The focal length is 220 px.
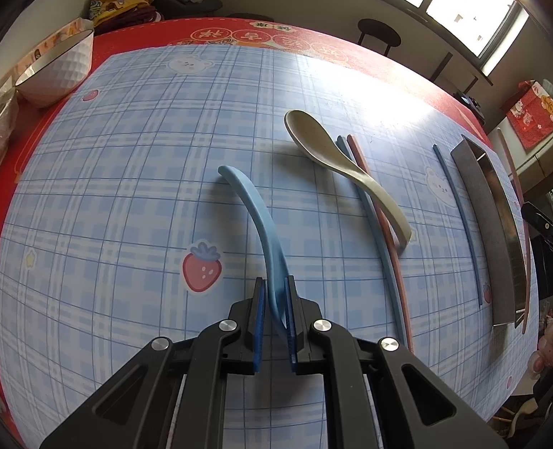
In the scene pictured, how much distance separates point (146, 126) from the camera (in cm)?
16.1

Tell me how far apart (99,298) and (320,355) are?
0.135 m

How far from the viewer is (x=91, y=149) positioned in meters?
0.141

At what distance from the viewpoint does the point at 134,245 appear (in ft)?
0.401

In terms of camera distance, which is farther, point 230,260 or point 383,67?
point 383,67

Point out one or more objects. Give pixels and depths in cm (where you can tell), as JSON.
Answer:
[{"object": "white bowl", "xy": [56, 71]}, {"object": "beige spoon", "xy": [340, 167], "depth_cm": 16.5}, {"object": "light blue spoon", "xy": [257, 218], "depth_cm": 12.6}, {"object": "tray", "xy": [490, 211]}]

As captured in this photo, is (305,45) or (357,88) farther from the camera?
(305,45)

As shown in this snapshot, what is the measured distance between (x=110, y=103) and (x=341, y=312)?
29.9 centimetres

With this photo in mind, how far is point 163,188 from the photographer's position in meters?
0.142

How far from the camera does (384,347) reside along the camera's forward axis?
61 mm

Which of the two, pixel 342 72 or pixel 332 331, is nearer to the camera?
pixel 332 331

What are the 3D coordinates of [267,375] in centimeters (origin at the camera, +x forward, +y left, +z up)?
(10.9, 0.5, -9.0)

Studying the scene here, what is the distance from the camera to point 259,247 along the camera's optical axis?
0.140m

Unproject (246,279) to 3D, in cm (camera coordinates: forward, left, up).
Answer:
(13.0, 1.8, -3.4)

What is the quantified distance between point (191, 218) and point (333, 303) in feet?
0.355

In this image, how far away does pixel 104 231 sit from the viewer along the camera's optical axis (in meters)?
0.120

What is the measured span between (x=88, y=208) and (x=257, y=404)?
180 millimetres

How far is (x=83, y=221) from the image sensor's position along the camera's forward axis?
0.118 meters
